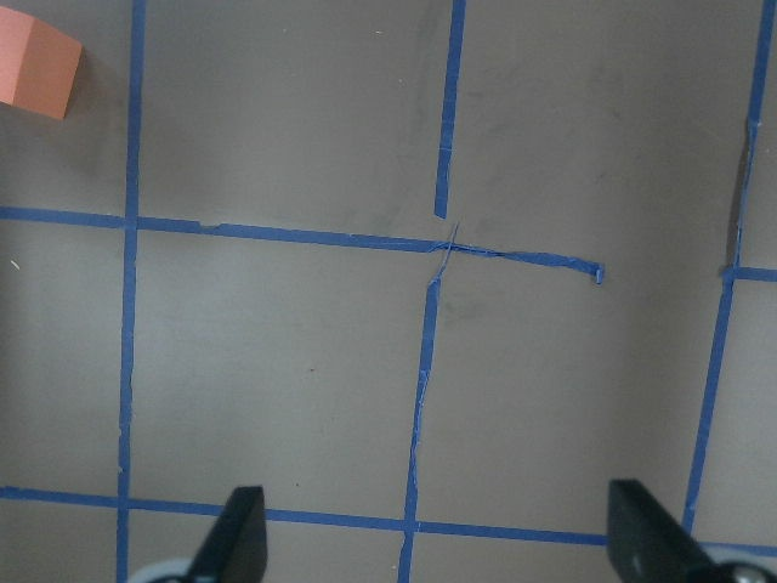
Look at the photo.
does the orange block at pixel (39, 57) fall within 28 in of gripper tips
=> Yes
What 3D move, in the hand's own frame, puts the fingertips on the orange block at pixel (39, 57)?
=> 10.2 in to the left, 7.8 in up, 9.8 in forward
